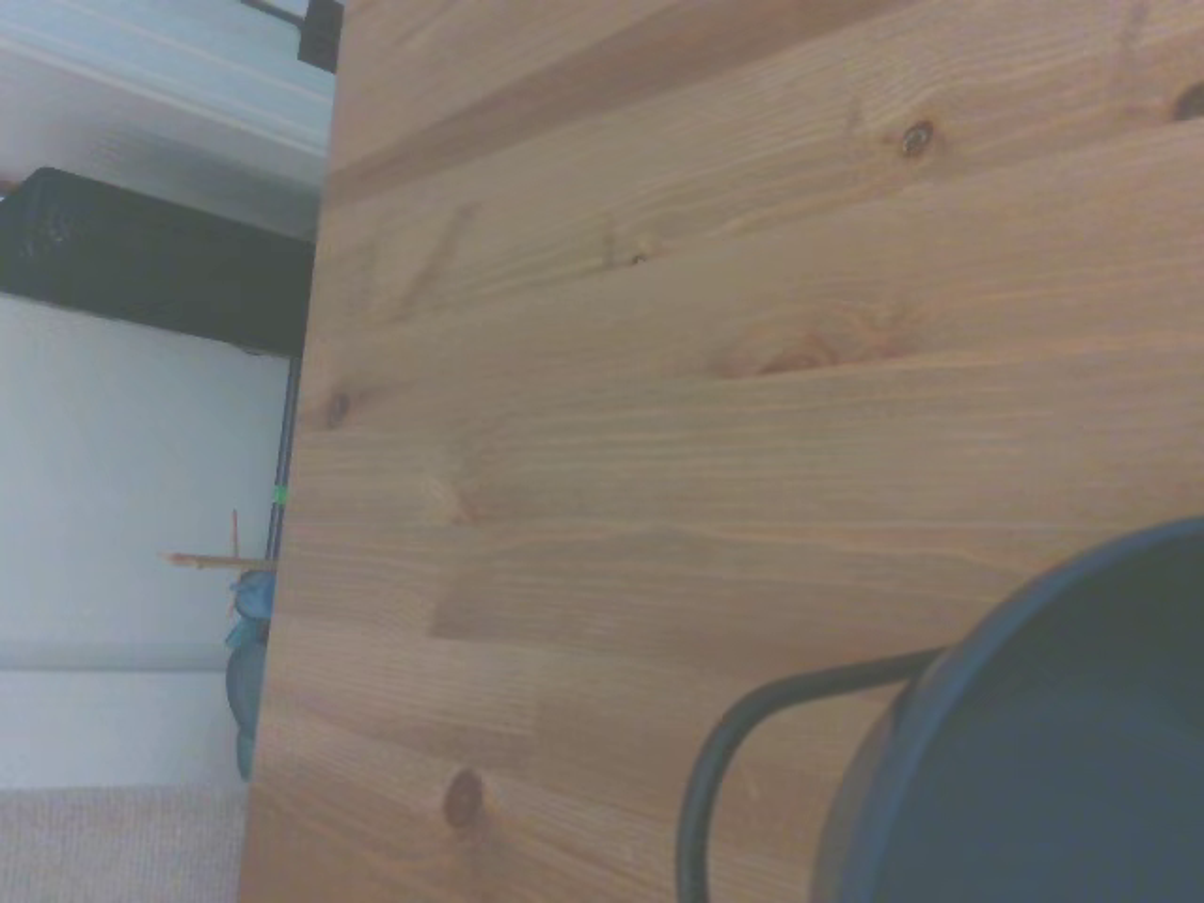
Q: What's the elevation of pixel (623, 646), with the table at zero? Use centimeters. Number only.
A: 0.0
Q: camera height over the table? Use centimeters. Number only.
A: 25.4
